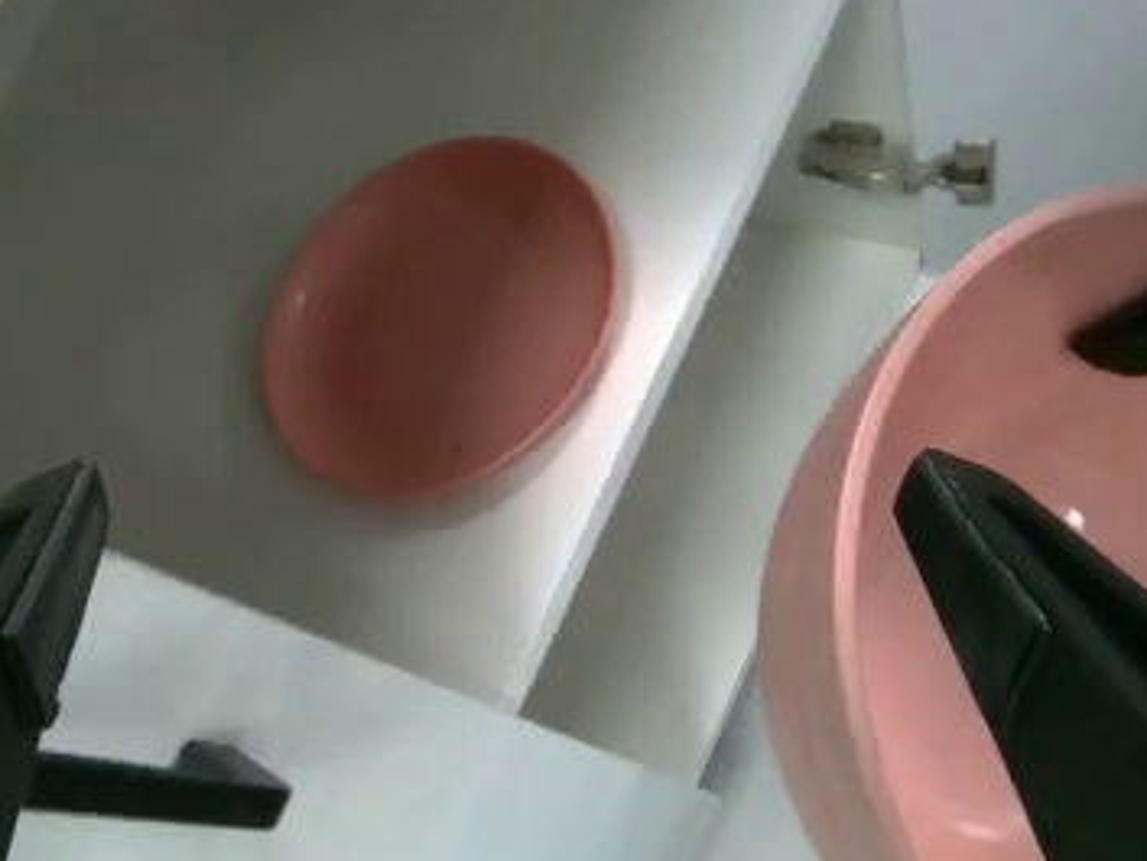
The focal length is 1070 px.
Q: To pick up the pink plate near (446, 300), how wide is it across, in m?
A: 0.164 meters
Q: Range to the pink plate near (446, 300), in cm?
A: 45.8 centimeters
